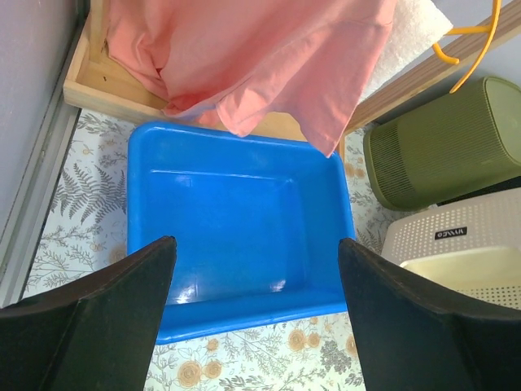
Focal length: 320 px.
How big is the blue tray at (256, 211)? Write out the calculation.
Physical size ≈ 30.6 cm
Edges: (223, 132), (254, 326)
Size in pixels = √((254 - 223)² + (326 - 132)²) = 196 px
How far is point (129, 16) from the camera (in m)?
0.54
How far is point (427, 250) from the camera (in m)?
0.59
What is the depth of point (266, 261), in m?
0.64
